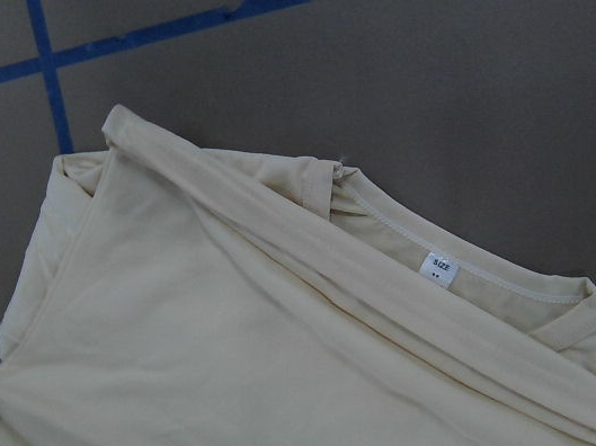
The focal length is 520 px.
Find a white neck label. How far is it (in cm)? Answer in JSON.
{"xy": [437, 267], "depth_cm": 31.1}
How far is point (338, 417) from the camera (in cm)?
32.9
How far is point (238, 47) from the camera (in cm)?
32.0
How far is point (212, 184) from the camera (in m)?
0.317
